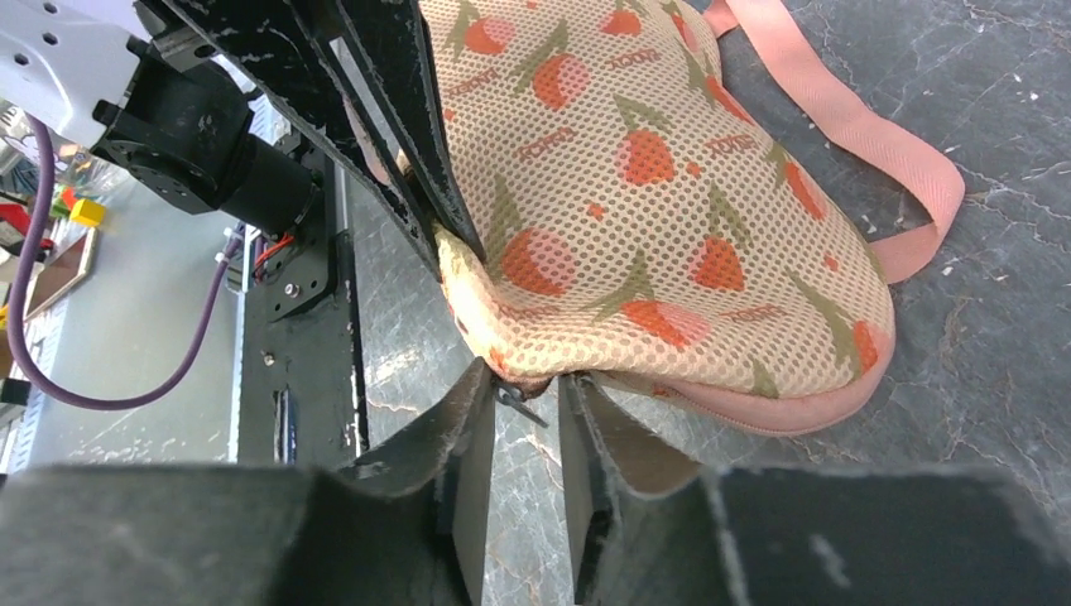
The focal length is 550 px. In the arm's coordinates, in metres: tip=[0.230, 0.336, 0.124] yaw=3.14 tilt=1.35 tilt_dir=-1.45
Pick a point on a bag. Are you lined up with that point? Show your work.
Bag: at (682, 277)
Going straight down, the gripper lands at: (527, 366)
Gap right in the image ~ 0.041 m
Gap up in the image ~ 0.025 m
Image right, in the arm's axes = (cos(yaw), sin(yaw)) = (cos(3.14), sin(3.14)) = (-1.000, 0.002)
Image up, in the arm's axes = (-sin(yaw), cos(yaw)) = (-0.002, -1.000)
Move = gap right * image right + gap up * image up = 0.041 * (-1.000, 0.002) + 0.025 * (-0.002, -1.000) = (-0.041, -0.025) m
Goal = tip + move = (0.230, 0.336) + (-0.041, -0.025) = (0.189, 0.311) m
Distance to move = sqrt((-0.041)**2 + (-0.025)**2) = 0.048 m
Lined up (within 0.02 m)? 0.048 >= 0.02, so no
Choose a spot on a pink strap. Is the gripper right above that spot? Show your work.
Pink strap: at (853, 126)
Going straight down, the gripper lands at: (527, 366)
Gap right in the image ~ 0.106 m
Gap up in the image ~ 0.127 m
Image right, in the arm's axes = (cos(yaw), sin(yaw)) = (cos(3.14), sin(3.14)) = (-1.000, 0.002)
Image up, in the arm's axes = (-sin(yaw), cos(yaw)) = (-0.002, -1.000)
Move = gap right * image right + gap up * image up = 0.106 * (-1.000, 0.002) + 0.127 * (-0.002, -1.000) = (-0.106, -0.127) m
Goal = tip + move = (0.230, 0.336) + (-0.106, -0.127) = (0.124, 0.209) m
Distance to move = sqrt((-0.106)**2 + (-0.127)**2) = 0.165 m
Lined up (within 0.02 m)? 0.165 >= 0.02, so no
